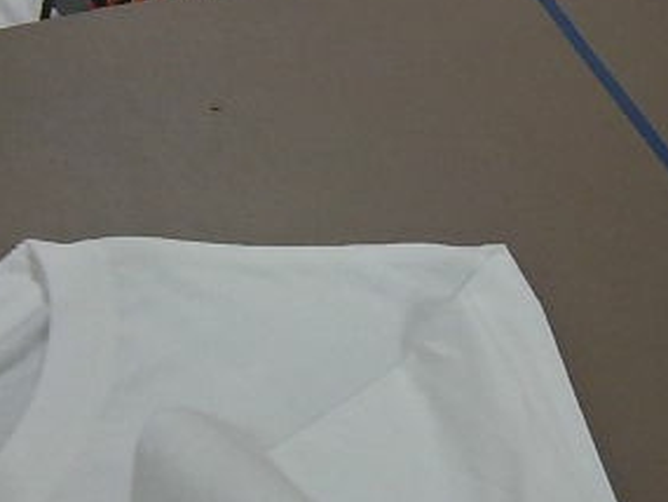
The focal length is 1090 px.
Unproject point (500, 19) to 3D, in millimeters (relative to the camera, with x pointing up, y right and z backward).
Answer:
(130, 94, -608)

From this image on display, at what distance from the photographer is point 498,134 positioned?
21.85 inches

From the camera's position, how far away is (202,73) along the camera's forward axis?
0.55 metres

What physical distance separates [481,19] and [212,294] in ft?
0.79

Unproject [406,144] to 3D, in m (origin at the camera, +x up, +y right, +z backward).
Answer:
(0.053, 0.036, -0.541)

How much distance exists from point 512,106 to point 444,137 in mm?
48

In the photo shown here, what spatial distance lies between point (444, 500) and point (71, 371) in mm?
154

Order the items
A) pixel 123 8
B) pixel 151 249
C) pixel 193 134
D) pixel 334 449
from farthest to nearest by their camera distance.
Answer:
pixel 123 8, pixel 193 134, pixel 151 249, pixel 334 449

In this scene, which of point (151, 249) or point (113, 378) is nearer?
point (113, 378)

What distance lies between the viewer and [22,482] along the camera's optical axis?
41.1 centimetres

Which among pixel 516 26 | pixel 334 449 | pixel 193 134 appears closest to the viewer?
pixel 334 449

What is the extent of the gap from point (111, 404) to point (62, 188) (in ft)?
0.35

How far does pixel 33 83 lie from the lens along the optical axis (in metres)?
0.52

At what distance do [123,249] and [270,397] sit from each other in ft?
0.30

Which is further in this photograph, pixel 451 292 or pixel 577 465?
pixel 451 292

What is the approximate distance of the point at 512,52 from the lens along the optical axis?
1.949 ft

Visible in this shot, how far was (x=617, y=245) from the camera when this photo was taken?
0.53m

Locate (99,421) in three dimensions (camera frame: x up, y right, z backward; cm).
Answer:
(-6.5, -8.9, -42.9)

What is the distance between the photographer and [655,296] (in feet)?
1.67

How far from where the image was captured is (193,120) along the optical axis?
1.727 ft

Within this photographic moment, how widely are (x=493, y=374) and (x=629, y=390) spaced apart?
6.3 centimetres

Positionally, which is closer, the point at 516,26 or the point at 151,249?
the point at 151,249

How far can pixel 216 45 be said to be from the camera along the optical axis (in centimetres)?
55.7
